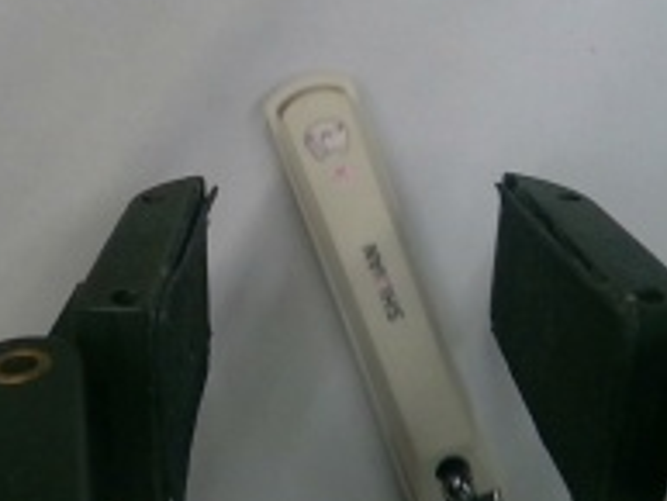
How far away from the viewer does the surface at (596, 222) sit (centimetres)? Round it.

9 cm

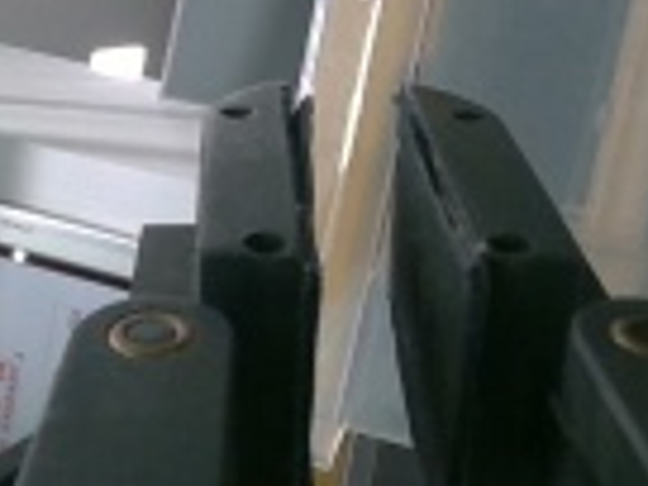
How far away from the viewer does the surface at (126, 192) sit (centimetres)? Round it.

157 cm

